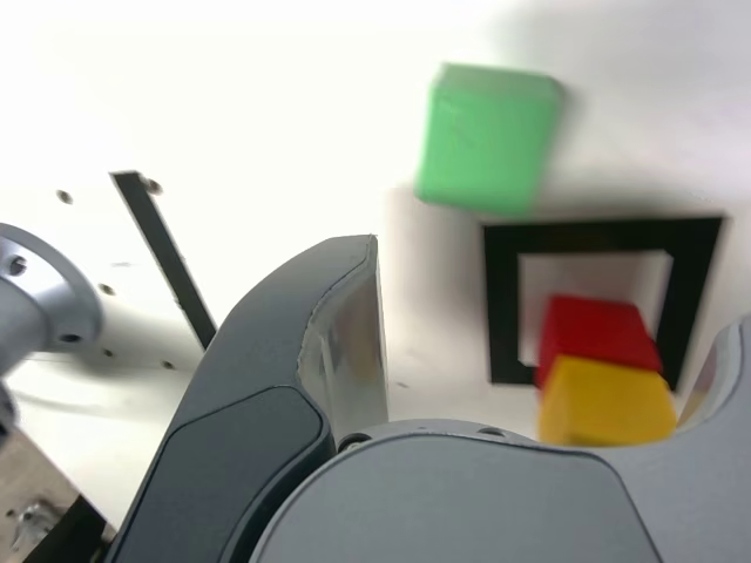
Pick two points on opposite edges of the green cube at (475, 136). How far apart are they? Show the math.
Real size ≈ 4.0 cm
Edges: (427, 129), (549, 149)
Size in the image = √((549 - 427)² + (149 - 129)²) = 124 px
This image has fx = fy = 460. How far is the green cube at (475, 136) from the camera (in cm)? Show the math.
Distance from the camera = focal length × real size / size in the image = 460 × 4.0 / 124 = 14.8 cm
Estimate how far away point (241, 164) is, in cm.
22.1
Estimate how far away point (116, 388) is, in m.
0.373
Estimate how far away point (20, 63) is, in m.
0.218
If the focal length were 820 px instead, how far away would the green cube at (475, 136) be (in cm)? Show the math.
Distance from the camera = focal length × real size / size in the image = 820 × 4.0 / 124 = 26.5 cm
